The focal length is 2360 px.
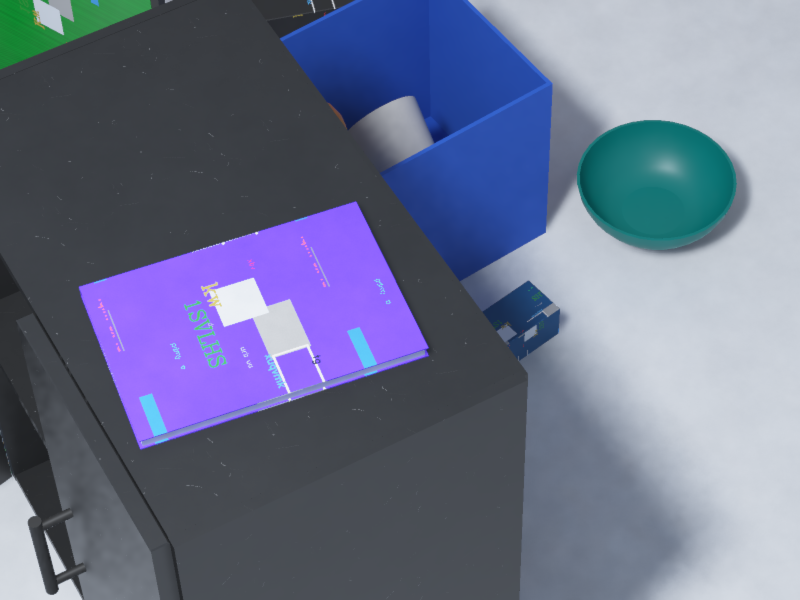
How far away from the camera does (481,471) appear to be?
1702mm

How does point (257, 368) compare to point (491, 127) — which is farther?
point (491, 127)

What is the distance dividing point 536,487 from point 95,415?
66.3 centimetres

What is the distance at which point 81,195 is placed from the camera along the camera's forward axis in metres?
1.76

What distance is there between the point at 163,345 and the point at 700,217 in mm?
873

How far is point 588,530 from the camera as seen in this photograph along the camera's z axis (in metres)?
2.17

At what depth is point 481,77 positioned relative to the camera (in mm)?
2330

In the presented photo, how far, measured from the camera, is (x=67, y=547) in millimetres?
2158

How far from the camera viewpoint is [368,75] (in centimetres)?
237.2

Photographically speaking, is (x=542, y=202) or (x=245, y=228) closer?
(x=245, y=228)

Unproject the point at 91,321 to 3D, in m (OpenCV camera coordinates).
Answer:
(-0.220, 0.015, 1.682)

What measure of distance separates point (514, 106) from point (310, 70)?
0.747 feet

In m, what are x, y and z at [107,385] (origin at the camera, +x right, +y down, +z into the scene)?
(-0.204, 0.060, 1.648)

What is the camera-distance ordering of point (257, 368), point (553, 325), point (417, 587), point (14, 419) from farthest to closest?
point (553, 325) → point (14, 419) → point (417, 587) → point (257, 368)

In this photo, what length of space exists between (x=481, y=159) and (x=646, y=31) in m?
0.41

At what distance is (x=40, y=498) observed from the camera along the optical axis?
219.1cm

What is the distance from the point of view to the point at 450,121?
8.025ft
